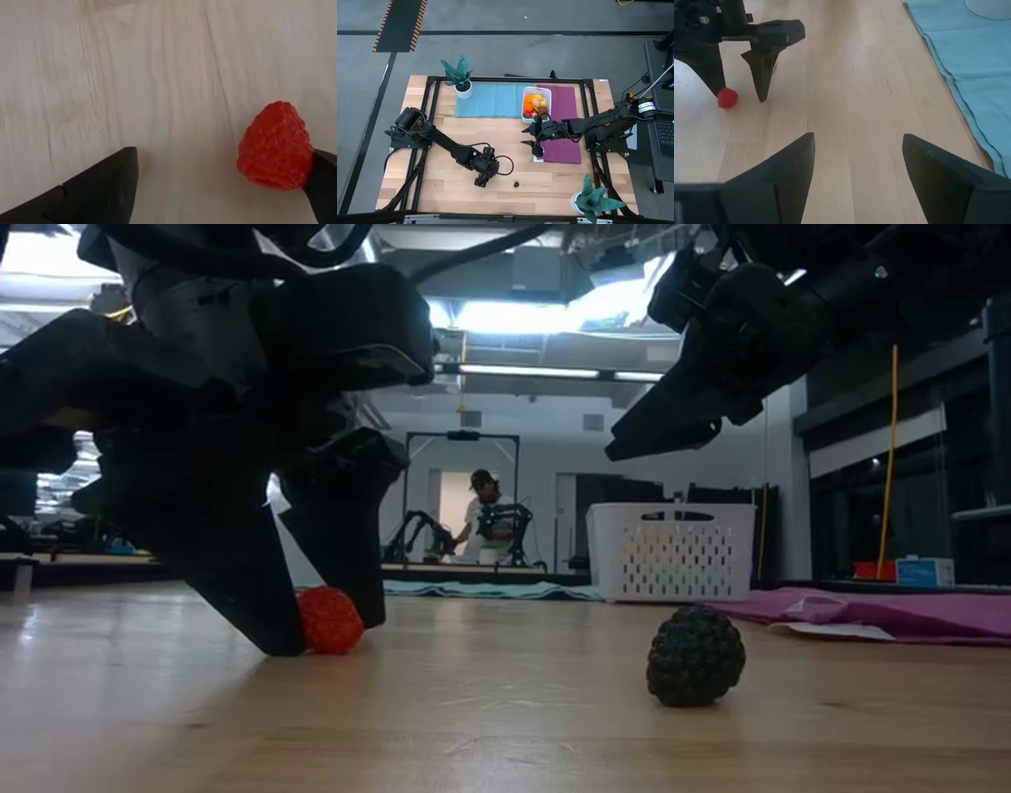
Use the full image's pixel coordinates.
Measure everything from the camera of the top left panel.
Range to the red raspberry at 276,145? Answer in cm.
Approx. 9.1 centimeters
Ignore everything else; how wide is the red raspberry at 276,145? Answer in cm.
Approx. 2.1 centimeters
